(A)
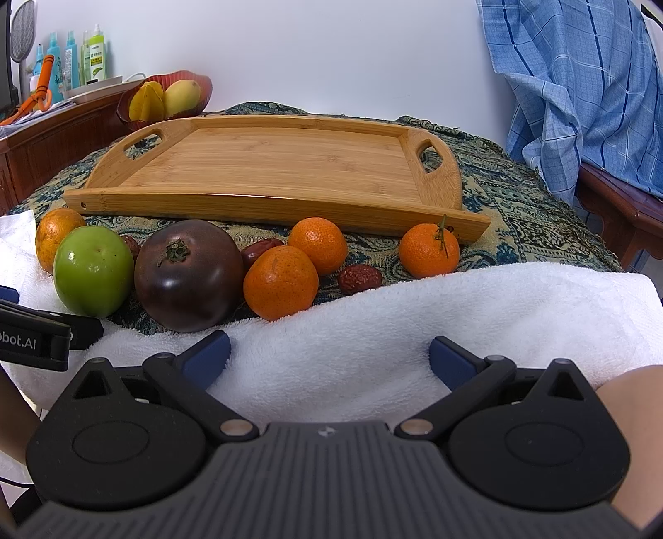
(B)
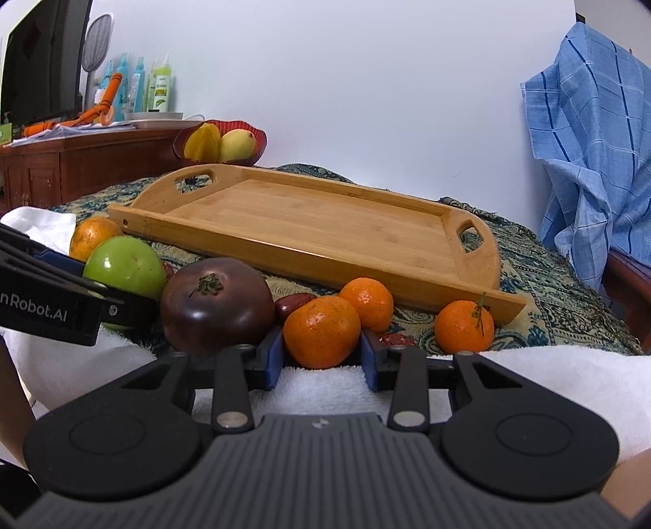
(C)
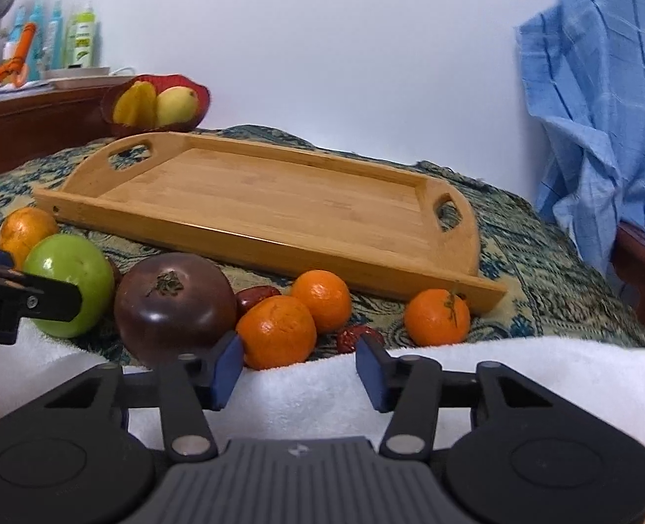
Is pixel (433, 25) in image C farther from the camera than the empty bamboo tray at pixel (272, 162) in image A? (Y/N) Y
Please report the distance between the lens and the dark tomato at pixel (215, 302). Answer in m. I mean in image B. about 0.143 m
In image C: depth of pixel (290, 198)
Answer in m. about 0.350 m
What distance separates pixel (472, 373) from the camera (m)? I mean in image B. about 0.075 m
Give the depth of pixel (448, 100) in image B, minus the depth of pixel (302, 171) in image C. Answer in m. 0.227 m
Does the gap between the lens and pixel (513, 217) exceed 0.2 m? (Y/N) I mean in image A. Y
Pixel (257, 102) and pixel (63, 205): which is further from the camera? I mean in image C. pixel (257, 102)
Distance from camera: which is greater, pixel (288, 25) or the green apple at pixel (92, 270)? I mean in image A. pixel (288, 25)
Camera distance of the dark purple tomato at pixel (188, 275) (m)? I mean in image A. about 0.144 m
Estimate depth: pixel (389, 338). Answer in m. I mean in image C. about 0.216 m
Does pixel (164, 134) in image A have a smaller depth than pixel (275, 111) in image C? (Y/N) Y
